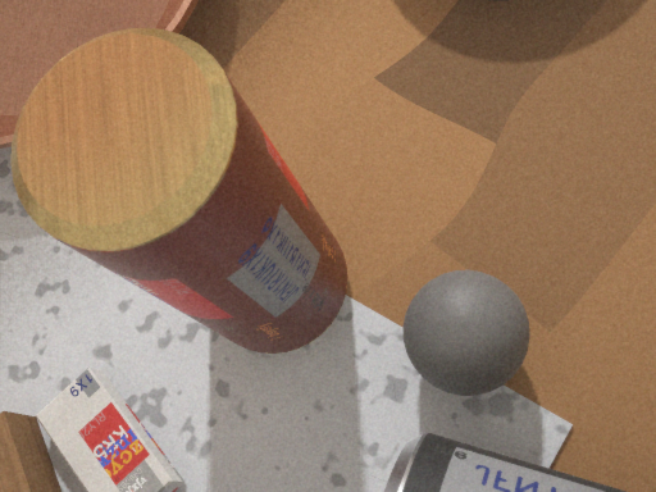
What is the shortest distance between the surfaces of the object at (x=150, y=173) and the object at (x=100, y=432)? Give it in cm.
4.4
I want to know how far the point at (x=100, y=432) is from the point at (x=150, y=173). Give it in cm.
14.6
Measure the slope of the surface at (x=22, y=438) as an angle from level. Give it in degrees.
90
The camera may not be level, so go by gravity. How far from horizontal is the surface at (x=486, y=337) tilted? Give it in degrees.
25
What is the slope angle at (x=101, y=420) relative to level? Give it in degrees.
0
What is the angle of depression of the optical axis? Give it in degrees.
69
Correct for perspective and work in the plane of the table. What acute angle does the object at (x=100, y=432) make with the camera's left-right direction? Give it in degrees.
49
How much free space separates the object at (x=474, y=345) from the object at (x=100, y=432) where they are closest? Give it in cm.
9.0
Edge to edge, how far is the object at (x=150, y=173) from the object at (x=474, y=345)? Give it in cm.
2.6
